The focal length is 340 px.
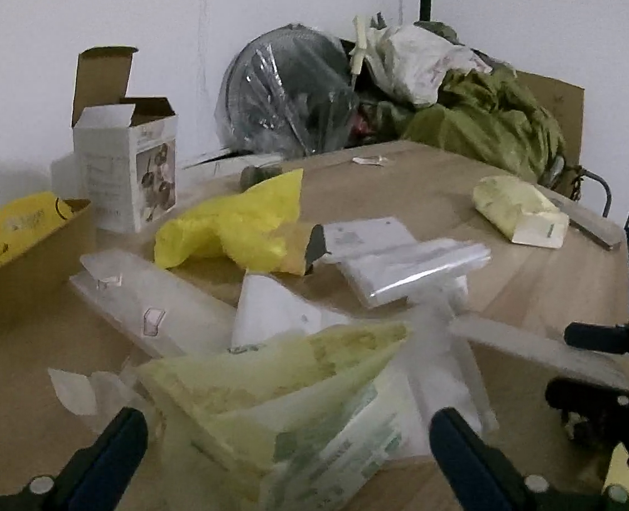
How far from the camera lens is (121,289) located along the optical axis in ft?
0.637

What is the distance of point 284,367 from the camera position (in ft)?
0.389

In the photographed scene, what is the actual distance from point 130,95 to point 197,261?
505mm

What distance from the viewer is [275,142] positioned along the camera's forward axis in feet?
2.688

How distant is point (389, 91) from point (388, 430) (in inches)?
38.52

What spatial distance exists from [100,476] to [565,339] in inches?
10.90

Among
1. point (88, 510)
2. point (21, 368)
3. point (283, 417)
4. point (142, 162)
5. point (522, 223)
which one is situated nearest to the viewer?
point (88, 510)

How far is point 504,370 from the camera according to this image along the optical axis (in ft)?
0.657

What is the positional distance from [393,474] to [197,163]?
0.789 metres

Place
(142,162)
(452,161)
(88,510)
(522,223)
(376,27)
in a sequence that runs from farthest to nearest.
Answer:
(376,27) > (452,161) > (522,223) > (142,162) > (88,510)

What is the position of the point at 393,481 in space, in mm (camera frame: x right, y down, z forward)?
(41, 106, 136)

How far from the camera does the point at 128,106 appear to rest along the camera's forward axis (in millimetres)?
291

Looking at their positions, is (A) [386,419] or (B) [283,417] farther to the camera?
(A) [386,419]

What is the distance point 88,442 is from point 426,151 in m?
0.823

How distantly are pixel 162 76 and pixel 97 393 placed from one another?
2.310 feet

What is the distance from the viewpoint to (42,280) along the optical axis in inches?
9.07

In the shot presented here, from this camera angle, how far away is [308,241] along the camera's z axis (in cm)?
25.7

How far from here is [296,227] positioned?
0.265 m

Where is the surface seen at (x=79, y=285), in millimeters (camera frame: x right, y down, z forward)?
(-170, 15, 205)

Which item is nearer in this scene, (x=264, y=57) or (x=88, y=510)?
(x=88, y=510)

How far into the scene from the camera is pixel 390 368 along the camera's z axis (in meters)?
0.198

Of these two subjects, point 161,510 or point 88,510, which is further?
point 161,510

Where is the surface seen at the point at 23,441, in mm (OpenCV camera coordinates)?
(-171, 101, 123)
